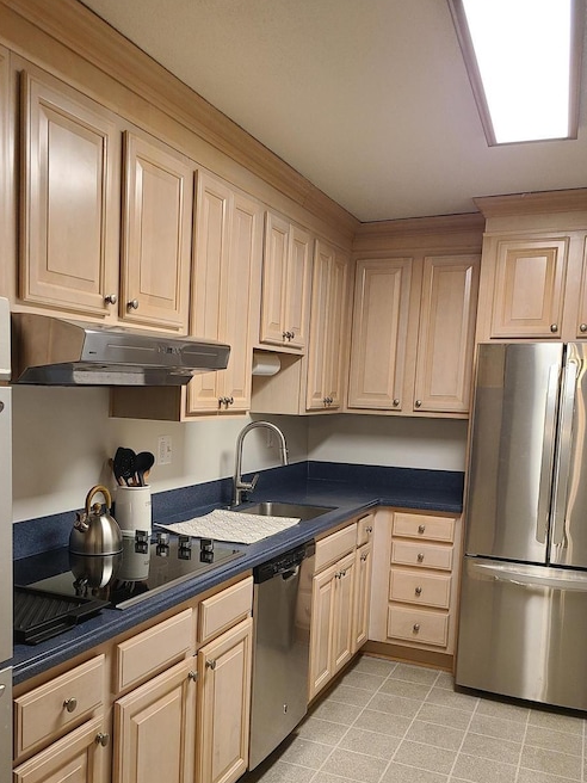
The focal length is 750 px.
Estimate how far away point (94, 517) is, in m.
2.371
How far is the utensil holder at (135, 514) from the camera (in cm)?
268.0
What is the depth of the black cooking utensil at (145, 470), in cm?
270.5
